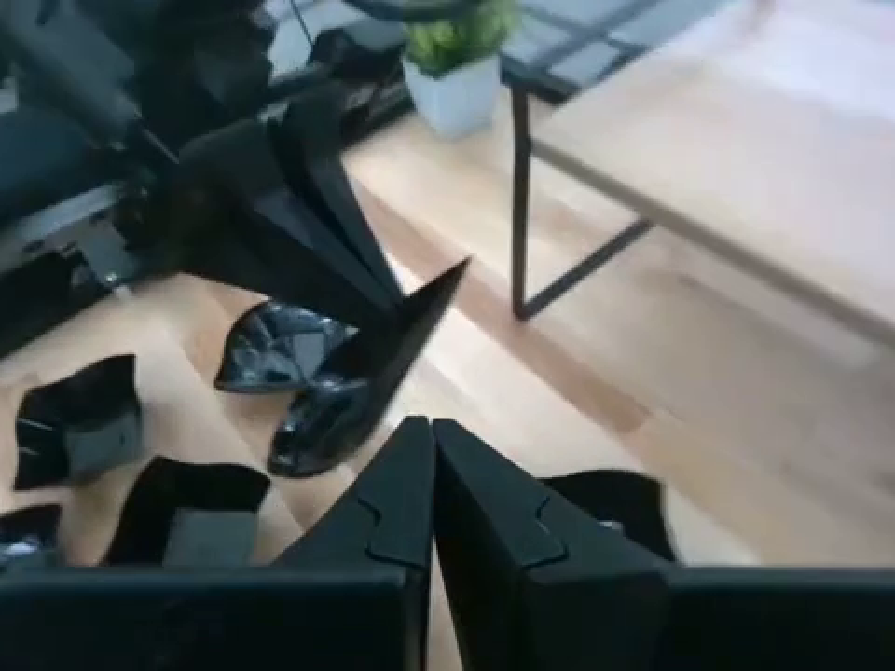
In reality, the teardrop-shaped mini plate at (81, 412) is 82 millimeters wide.
